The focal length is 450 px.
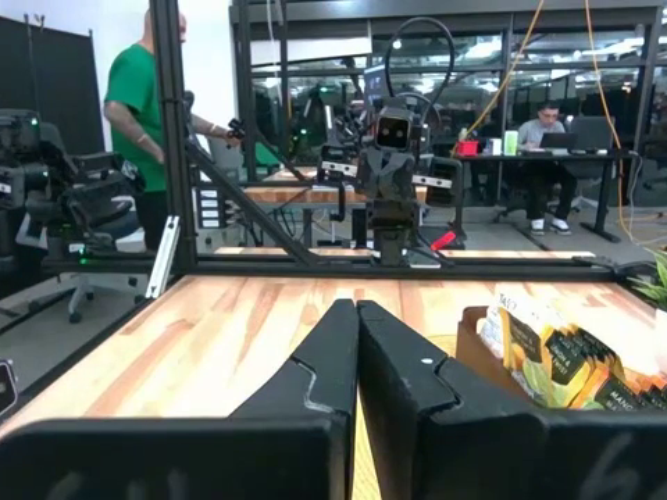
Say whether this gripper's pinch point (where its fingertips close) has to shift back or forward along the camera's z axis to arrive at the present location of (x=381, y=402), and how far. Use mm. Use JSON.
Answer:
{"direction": "back", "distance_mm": 25}

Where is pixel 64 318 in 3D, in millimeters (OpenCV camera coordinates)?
(-1620, 414, 2664)

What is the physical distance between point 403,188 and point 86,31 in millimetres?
3525

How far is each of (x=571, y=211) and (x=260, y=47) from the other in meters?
3.591

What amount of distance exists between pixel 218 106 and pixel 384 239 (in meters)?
3.357

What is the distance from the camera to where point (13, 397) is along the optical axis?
40.5 centimetres

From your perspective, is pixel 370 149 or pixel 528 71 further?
pixel 528 71

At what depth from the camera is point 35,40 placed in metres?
2.786

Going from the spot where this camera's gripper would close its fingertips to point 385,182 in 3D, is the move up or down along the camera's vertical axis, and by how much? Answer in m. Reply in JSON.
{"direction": "up", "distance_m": 0.103}

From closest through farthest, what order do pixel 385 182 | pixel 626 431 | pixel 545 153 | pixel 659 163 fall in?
pixel 626 431
pixel 385 182
pixel 545 153
pixel 659 163

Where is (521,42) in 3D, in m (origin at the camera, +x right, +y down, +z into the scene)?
(1.722, -1.902, 4.138)

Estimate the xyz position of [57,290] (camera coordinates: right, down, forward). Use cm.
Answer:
(-185.7, 27.6, 297.2)

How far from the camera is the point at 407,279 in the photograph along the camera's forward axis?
30.20 inches

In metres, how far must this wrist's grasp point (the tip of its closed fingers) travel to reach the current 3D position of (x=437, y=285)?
0.655

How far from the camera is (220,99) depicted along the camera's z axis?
3.724 metres

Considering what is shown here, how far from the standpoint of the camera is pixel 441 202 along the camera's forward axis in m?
0.596

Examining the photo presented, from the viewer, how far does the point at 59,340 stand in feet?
7.792

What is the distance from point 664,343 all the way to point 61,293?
327.7cm

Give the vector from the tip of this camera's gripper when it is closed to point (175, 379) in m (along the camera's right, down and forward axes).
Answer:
(-0.173, 0.119, 0.361)

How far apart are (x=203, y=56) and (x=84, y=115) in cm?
105.7

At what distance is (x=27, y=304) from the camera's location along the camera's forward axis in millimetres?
2840

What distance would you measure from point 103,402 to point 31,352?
2.287 metres

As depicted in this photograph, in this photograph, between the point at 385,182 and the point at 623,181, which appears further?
the point at 623,181

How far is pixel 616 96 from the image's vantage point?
169.56 inches

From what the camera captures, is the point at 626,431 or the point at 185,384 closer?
the point at 626,431

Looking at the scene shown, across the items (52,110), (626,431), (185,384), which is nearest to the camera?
(626,431)

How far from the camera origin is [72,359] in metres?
0.509
